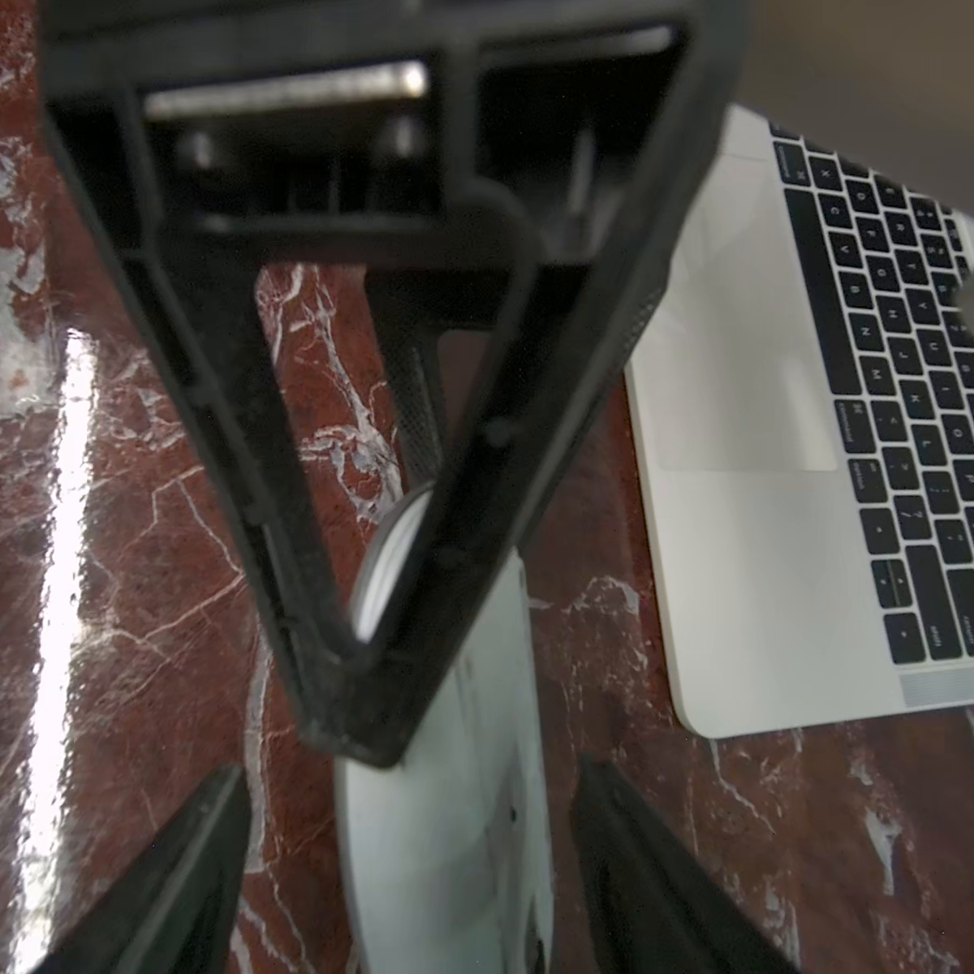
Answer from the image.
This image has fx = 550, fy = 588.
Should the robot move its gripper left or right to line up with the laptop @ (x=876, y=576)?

Right.

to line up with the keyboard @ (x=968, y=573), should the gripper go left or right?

Right.

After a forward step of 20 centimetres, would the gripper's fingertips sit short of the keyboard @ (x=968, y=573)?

No.

